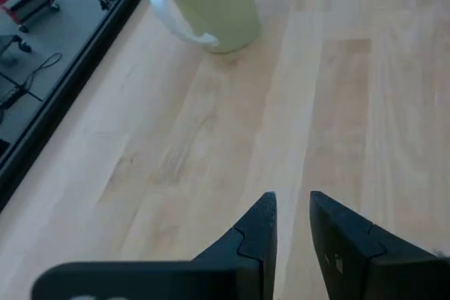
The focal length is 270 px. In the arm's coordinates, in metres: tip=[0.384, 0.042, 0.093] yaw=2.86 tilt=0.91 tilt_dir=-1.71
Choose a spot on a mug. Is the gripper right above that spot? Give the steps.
Mug: pixel (223, 22)
Going straight down, the gripper lands at: (306, 251)
Gap right in the image ~ -0.064 m
Gap up in the image ~ 0.220 m
Image right, in the arm's axes = (cos(yaw), sin(yaw)) = (cos(2.86), sin(2.86)) = (-0.961, 0.278)
Image up, in the arm's axes = (-sin(yaw), cos(yaw)) = (-0.278, -0.961)
Move = gap right * image right + gap up * image up = -0.064 * (-0.961, 0.278) + 0.220 * (-0.278, -0.961) = (0.000, -0.229) m
Goal = tip + move = (0.384, 0.042) + (0.000, -0.229) = (0.384, -0.187) m
Length of the move = sqrt(0.000**2 + (-0.229)**2) = 0.229 m
Lined up (within 0.02 m)? 0.229 >= 0.02, so no
